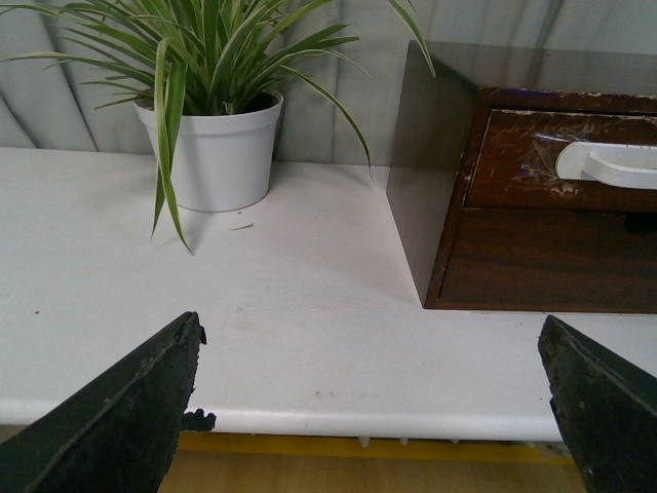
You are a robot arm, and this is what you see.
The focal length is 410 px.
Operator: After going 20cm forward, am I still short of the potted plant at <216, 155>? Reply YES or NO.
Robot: YES.
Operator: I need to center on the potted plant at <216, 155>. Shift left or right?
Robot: Left.
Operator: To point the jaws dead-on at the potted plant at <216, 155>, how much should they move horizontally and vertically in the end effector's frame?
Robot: Left: 14.4cm / down: 7.8cm.
